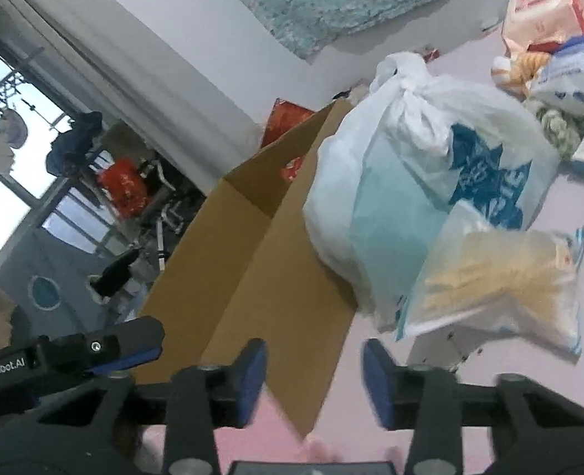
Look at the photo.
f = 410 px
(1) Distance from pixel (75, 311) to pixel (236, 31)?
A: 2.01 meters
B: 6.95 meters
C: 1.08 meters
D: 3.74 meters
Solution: A
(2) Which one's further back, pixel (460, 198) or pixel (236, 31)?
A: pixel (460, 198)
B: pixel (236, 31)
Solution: B
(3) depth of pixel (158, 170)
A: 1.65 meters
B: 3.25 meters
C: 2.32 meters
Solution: C
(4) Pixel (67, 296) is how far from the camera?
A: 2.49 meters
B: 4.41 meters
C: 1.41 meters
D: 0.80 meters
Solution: A
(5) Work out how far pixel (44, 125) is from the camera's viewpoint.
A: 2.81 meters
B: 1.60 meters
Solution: A
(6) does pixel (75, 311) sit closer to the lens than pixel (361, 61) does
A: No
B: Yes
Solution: A
